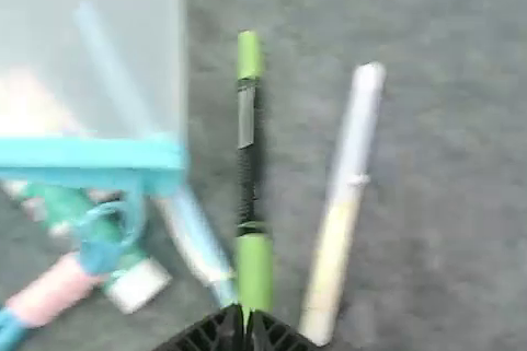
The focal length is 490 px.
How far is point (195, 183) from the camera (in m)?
0.215
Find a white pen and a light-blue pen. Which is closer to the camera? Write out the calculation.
White pen: pixel (344, 194), depth: about 22.8 cm
Light-blue pen: pixel (196, 244), depth: about 20.5 cm
Comparison: 20.5 < 22.8
Answer: light-blue pen
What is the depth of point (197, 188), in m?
0.215
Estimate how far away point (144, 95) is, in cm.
21.8
